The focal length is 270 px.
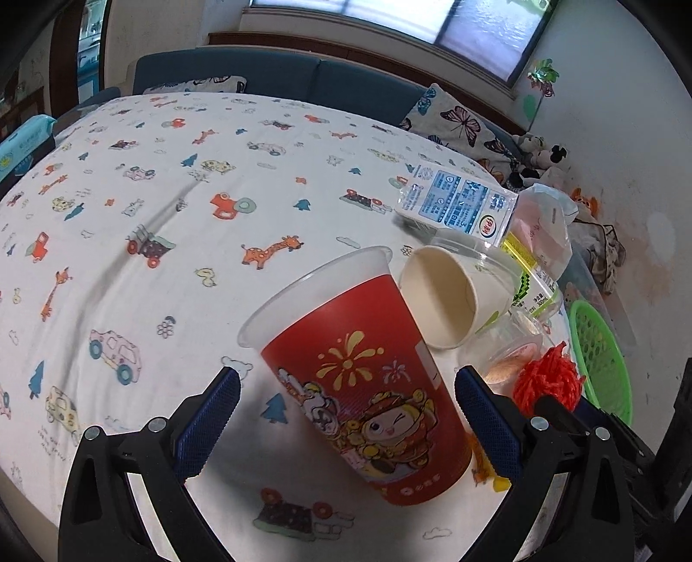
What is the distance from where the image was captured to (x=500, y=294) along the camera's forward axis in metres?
0.176

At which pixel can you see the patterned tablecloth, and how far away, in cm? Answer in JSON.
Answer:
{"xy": [173, 216], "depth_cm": 19.6}

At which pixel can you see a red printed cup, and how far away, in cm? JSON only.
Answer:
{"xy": [363, 381], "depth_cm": 9.7}

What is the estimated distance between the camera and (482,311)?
0.159m

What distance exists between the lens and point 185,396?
12.8 centimetres

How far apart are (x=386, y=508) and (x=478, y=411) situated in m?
0.098

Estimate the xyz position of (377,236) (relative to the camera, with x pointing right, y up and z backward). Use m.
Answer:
(0.031, 0.055, -0.251)

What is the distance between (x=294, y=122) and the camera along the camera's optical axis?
0.363 metres

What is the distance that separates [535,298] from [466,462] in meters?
0.191

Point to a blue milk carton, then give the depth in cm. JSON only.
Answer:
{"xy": [459, 208], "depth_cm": 21.6}

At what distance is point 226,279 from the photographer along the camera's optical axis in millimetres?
180

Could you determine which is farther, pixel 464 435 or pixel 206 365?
pixel 206 365

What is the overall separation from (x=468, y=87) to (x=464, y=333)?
2.085 meters

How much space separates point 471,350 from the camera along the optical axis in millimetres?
198

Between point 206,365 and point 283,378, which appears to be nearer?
point 283,378

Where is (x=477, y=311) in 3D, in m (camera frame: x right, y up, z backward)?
(0.083, -0.011, -0.152)

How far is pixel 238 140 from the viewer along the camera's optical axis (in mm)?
293

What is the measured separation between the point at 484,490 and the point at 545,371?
0.328 ft

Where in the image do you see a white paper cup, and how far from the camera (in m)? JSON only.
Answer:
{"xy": [446, 298], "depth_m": 0.196}

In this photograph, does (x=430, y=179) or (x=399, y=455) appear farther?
(x=430, y=179)

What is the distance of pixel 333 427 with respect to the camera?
0.103 metres
